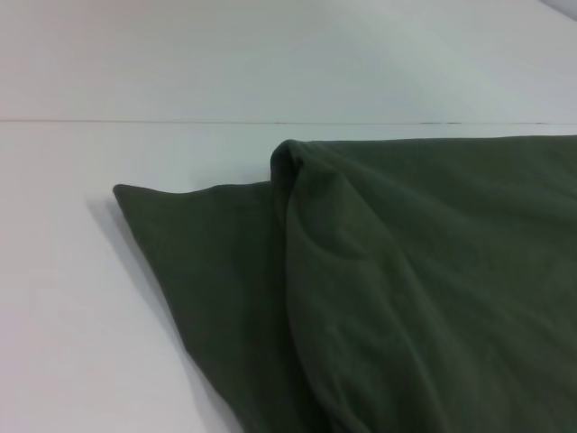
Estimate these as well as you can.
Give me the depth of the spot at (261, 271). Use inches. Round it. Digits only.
11
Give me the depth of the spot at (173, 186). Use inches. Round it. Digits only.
13
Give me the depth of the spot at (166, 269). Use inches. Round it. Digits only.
10
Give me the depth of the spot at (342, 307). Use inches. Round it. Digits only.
10
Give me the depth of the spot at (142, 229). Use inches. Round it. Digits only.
11
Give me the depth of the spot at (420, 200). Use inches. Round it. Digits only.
14
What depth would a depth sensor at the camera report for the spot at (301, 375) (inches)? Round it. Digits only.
9
